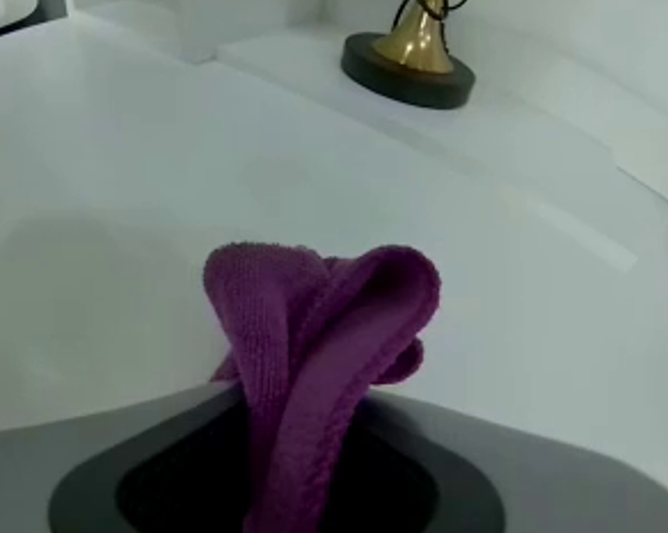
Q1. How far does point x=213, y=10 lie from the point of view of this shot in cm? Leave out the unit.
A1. 25.3

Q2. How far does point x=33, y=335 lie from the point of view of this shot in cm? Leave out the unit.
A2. 11.4

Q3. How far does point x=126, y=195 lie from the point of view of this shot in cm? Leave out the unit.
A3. 16.9

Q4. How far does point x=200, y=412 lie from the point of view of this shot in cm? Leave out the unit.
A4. 8.1

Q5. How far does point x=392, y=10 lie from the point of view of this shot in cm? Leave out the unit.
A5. 35.1

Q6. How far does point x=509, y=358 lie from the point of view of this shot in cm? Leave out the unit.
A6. 16.1

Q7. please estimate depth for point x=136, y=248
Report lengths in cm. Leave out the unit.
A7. 15.2

